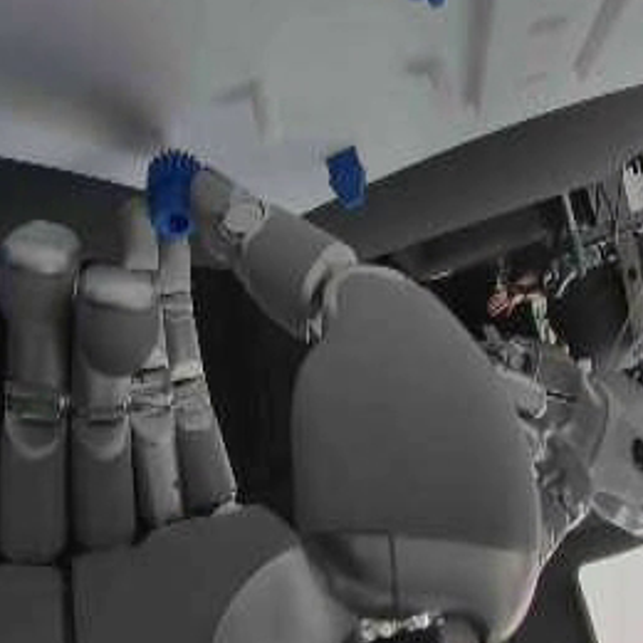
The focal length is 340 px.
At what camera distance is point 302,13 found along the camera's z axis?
3.28 inches

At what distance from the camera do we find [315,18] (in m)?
0.087

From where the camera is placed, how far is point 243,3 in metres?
0.073

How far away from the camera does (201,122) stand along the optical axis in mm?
115

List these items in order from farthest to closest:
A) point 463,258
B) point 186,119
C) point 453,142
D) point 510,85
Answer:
1. point 463,258
2. point 453,142
3. point 510,85
4. point 186,119

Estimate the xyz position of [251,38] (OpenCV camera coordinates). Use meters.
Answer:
(-0.018, -0.069, 0.086)

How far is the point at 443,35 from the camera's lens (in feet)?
0.350

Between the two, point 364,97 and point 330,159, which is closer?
point 364,97

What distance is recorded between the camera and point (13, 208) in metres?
0.112

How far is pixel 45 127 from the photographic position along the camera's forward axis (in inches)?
3.04

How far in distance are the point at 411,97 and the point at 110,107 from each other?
0.427 feet

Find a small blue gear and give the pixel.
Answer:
(171, 186)

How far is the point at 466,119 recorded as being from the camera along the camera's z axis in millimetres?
178

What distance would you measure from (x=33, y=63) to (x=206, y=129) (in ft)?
0.236

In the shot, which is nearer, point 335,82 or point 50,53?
point 50,53

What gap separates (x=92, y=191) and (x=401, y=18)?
15.2 centimetres

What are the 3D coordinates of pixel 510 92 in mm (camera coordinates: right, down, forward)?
(106, -94, 152)

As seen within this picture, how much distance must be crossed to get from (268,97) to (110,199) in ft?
0.332
